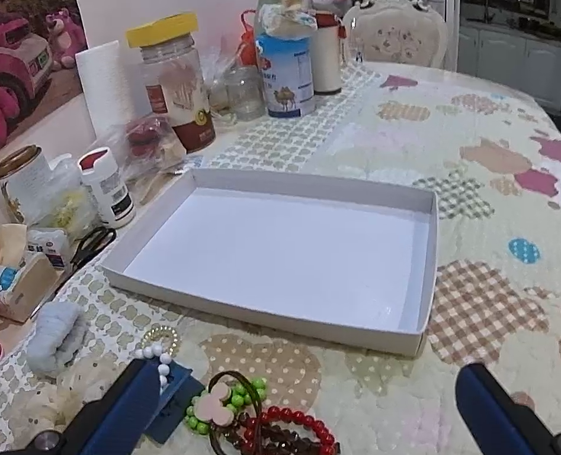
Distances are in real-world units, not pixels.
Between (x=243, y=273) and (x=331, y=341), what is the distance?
0.413 feet

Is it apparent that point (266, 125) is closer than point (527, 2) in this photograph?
Yes

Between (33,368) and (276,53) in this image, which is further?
(276,53)

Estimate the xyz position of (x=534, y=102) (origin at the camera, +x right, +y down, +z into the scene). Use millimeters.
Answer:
(639, -340, 723)

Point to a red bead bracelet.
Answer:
[327, 450]

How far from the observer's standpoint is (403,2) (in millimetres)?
1310

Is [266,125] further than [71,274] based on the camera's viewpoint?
Yes

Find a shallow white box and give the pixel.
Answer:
[430, 235]

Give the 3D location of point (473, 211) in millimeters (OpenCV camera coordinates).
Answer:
(237, -24, 404)

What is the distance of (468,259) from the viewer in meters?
0.345

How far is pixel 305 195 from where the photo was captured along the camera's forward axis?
462 mm

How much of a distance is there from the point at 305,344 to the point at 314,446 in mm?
99

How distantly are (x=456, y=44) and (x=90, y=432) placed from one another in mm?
2058

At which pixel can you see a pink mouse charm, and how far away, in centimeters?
(213,409), 24.4 centimeters

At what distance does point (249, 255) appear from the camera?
0.391 m

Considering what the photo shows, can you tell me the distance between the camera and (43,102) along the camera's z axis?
1.553 ft

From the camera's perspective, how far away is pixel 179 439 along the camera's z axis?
9.40 inches

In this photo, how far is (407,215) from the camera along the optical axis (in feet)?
1.348

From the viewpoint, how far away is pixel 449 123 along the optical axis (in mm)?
620

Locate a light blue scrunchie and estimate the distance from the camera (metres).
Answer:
(54, 336), 0.290 metres
